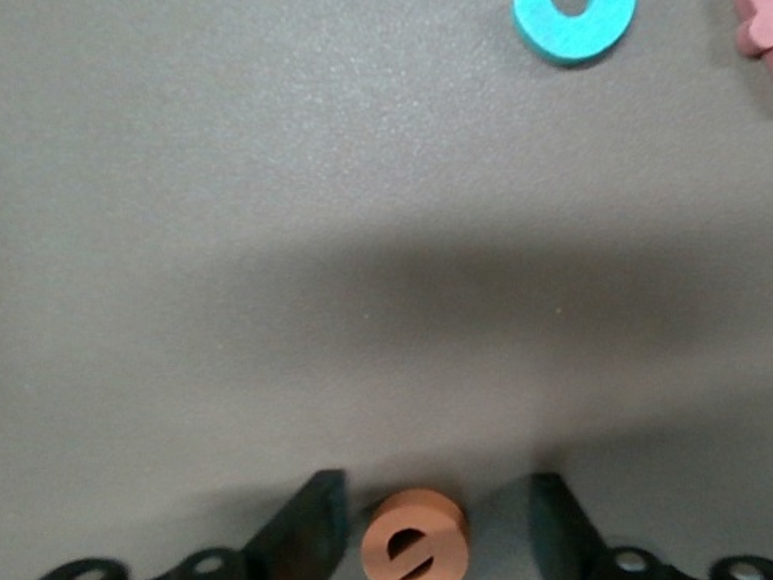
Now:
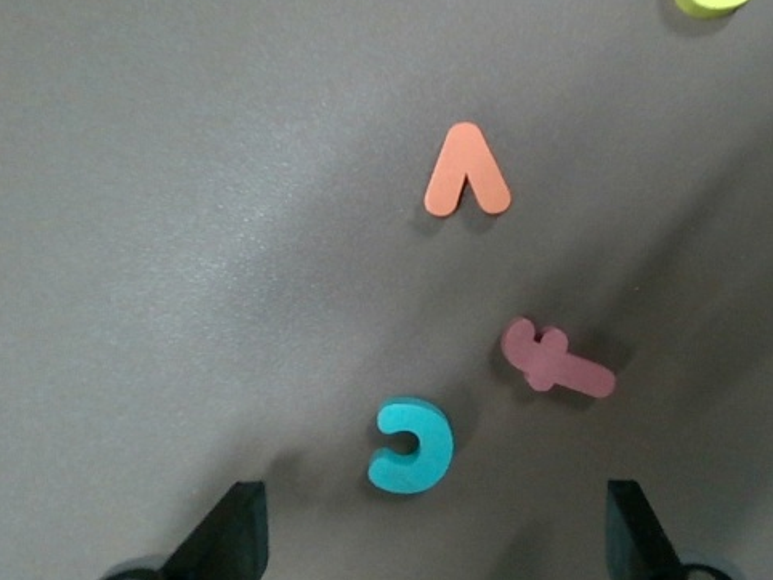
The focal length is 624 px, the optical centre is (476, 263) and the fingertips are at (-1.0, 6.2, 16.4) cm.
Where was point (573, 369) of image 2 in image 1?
out of view
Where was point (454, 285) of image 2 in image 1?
out of view
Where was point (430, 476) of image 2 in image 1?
[583, 45]
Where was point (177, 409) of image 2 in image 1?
out of view
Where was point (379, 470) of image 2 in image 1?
[533, 4]
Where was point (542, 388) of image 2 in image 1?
[760, 41]
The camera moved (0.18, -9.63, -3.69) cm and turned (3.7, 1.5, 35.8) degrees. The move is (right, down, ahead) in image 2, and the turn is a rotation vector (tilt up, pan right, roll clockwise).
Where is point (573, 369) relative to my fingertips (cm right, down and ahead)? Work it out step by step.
Match in image 1: out of view, so can't triangulate
Estimated depth ≈ 16.9 cm
Right of the camera = (x − centre x) × depth ÷ focal length = (573 − 476) × 16.9 ÷ 624 = 2.6 cm
Down from the camera = (y − centre y) × depth ÷ focal length = (369 − 263) × 16.9 ÷ 624 = 2.9 cm
From the fingertips = (right, down, depth) − fingertips = (2.6, 2.9, 16.9) − (-1.0, 6.2, 16.4) = (3.6, -3.3, 0.5) cm
Would closing now pinch that exact spot? no
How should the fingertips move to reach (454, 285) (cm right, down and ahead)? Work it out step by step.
Match in image 1: out of view, so can't triangulate
Estimated depth ≈ 17.2 cm
Right of the camera = (x − centre x) × depth ÷ focal length = (454 − 476) × 17.2 ÷ 624 = -0.6 cm
Down from the camera = (y − centre y) × depth ÷ focal length = (285 − 263) × 17.2 ÷ 624 = 0.6 cm
From the fingertips = (right, down, depth) − fingertips = (-0.6, 0.6, 17.2) − (-1.0, 6.2, 16.4) = (0.4, -5.6, 0.8) cm
Would closing now pinch that exact spot? no
